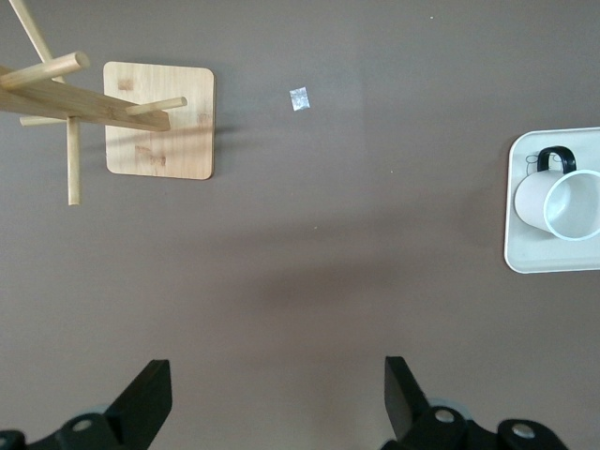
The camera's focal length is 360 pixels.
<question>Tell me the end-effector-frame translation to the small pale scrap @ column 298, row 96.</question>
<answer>right 3 mm; up 223 mm; forward 386 mm</answer>
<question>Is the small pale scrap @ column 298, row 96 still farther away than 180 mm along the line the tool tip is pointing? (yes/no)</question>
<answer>yes</answer>
